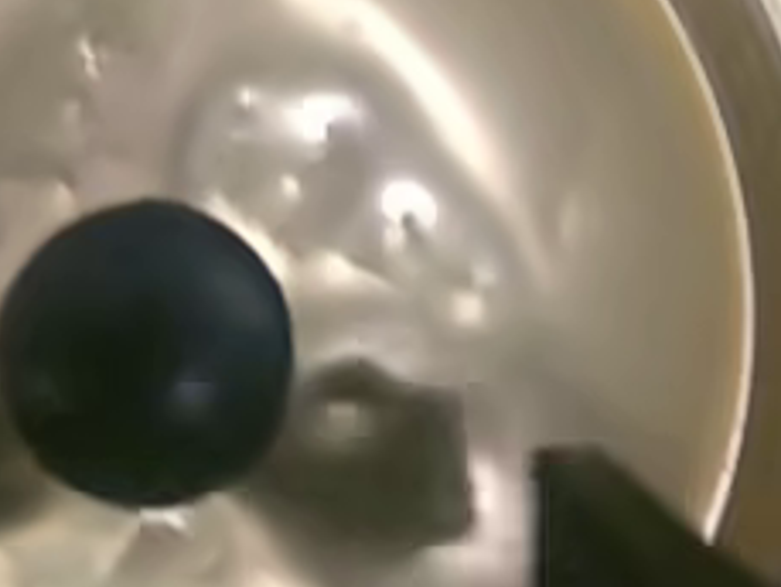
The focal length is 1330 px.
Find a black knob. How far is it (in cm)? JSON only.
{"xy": [141, 329], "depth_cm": 11.7}
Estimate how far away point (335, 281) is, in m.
0.133
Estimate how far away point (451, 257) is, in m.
0.135
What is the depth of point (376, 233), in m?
0.133
